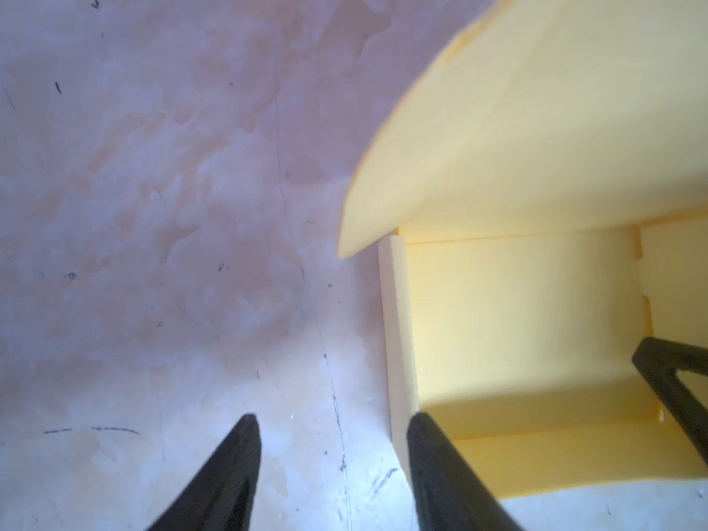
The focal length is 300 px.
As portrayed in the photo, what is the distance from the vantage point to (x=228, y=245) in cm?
15.6

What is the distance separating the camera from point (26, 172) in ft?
0.482

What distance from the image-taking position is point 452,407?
163mm

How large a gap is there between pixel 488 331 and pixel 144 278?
186 mm

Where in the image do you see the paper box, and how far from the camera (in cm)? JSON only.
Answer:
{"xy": [525, 322], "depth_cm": 17.0}

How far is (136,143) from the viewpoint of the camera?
15.4 centimetres

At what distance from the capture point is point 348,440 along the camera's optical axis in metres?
0.158

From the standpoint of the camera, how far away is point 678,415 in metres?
0.136

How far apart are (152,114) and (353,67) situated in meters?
0.113

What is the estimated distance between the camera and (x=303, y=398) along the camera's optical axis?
0.513 ft

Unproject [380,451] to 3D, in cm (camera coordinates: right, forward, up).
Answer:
(1.4, 15.9, -9.1)

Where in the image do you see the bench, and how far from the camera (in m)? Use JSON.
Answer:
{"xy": [88, 230], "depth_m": 0.149}

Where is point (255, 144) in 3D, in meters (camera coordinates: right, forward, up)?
(-0.054, 0.160, 0.062)

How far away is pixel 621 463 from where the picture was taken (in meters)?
0.141

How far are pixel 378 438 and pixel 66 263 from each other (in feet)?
0.607

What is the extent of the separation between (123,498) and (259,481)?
69 mm
